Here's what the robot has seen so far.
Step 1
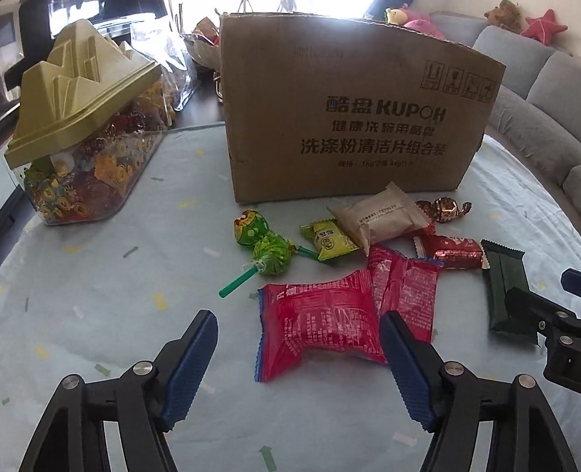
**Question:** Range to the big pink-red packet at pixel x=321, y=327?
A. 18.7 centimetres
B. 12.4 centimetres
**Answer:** B

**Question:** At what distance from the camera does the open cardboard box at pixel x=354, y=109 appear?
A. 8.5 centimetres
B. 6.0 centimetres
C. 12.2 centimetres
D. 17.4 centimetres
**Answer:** D

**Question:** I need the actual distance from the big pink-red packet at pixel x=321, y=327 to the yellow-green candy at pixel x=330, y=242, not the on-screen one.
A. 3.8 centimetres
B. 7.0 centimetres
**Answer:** B

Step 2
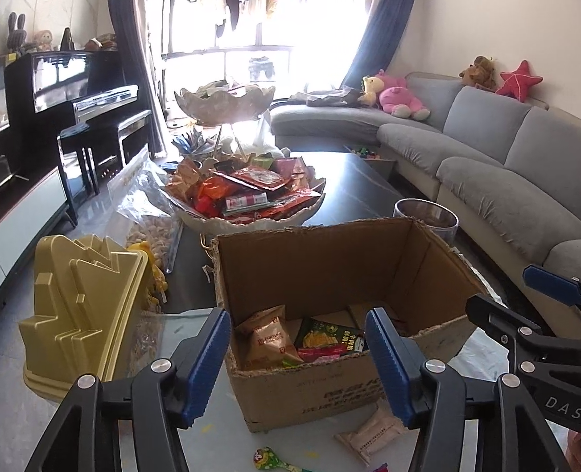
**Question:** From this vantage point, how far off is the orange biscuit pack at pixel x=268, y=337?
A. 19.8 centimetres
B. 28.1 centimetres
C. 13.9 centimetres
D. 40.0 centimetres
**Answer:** B

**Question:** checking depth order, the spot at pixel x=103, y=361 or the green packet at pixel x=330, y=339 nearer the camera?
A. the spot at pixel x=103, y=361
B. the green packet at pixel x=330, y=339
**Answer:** A

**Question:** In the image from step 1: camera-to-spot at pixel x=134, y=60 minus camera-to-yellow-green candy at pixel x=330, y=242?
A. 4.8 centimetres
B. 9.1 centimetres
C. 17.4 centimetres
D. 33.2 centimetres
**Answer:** A

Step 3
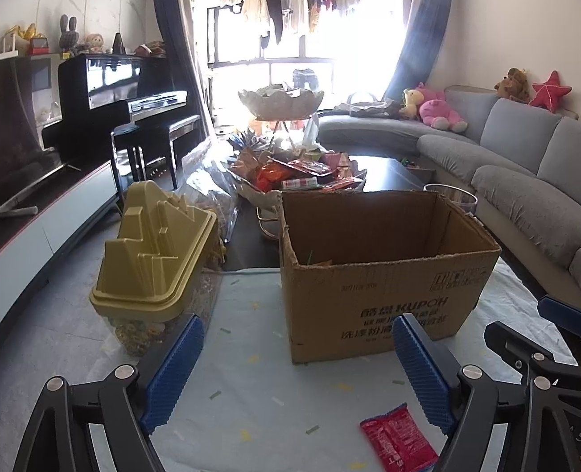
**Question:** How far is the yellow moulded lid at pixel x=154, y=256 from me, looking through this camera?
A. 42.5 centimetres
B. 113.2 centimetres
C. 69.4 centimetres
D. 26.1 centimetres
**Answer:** D

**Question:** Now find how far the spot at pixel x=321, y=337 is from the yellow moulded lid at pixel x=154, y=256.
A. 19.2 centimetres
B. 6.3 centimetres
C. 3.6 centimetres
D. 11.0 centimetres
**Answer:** A

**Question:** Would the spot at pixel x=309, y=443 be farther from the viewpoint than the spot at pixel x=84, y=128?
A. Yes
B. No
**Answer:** B

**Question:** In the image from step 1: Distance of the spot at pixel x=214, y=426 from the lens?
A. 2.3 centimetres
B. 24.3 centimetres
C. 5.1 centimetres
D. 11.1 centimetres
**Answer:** D

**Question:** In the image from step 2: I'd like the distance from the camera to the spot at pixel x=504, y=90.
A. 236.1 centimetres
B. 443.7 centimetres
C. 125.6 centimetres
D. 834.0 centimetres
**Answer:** C

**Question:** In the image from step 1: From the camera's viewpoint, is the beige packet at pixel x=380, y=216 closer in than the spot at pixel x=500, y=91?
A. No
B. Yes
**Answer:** B

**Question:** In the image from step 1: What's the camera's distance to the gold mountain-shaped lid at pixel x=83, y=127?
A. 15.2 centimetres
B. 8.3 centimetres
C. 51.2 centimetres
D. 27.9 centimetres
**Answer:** A

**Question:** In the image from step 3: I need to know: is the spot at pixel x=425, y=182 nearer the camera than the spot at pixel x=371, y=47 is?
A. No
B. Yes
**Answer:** B

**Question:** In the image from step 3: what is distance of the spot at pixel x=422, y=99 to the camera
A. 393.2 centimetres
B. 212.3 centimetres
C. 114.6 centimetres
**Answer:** B

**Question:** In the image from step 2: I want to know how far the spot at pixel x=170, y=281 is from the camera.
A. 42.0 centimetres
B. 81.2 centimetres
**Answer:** A

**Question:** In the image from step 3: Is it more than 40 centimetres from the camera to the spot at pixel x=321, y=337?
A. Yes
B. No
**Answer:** B

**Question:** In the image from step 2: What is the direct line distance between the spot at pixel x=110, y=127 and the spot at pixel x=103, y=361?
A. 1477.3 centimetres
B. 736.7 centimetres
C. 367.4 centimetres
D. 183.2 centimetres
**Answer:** D

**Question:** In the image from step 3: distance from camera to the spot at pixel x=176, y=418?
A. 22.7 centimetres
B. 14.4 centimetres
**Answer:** A

